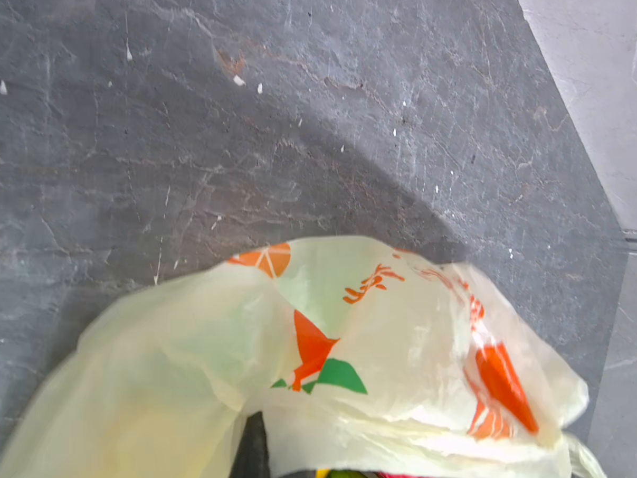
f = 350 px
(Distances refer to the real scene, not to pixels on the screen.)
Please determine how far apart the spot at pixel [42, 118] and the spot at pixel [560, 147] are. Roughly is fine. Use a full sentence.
The Euclidean distance from the spot at pixel [42, 118] to the spot at pixel [560, 147] measures 57 cm.
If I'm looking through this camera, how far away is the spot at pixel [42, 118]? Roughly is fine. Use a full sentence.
The spot at pixel [42, 118] has a depth from the camera of 14 cm.
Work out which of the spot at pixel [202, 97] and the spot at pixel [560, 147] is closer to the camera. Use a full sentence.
Between the spot at pixel [202, 97] and the spot at pixel [560, 147], the one closer to the camera is the spot at pixel [202, 97].
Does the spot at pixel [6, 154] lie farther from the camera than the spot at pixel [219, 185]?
No
